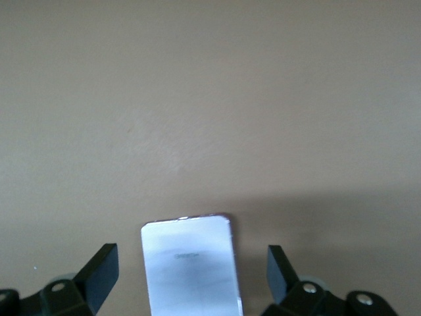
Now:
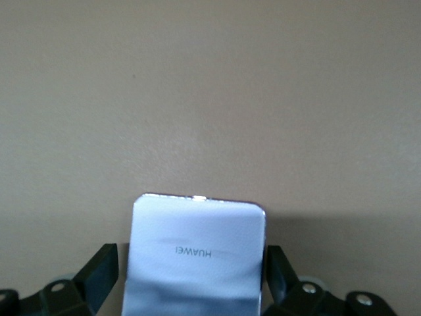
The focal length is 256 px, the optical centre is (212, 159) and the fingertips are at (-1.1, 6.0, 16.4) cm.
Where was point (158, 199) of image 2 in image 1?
[156, 225]
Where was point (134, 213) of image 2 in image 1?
[142, 238]
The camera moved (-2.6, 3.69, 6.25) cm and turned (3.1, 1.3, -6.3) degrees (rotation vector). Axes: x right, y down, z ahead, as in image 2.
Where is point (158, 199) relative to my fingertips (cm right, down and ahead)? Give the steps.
Same point in image 1: (156, 225)
Lens distortion: small
Without the rotation = (156, 225) rotated by (-3.1, -1.3, 6.3) degrees = (141, 233)
Parallax in y = 233 - 199 = 34 px
Pixels from centre = 233 - 159 = 74 px
Depth = (focal length × move down - pixels from centre × move ahead) / parallax = (256 × 3.69 - 74 × 6.25) / 34 = (944.64 - 462.5) / 34 = 482.14 / 34 = 14.2 cm
Right of the camera = (x - centre x) × depth / focal length = (158 - 212) × 14.2 / 256 = -3.0 cm
Down from the camera = (y - centre y) × depth / focal length = (199 - 159) × 14.2 / 256 = 2.2 cm
Offset = (right, down, depth) - fingertips = (-3.0, 2.2, 14.2) - (-1.1, 6.0, 16.4) = (-1.9, -3.8, -2.2) cm
Between the fingers? no
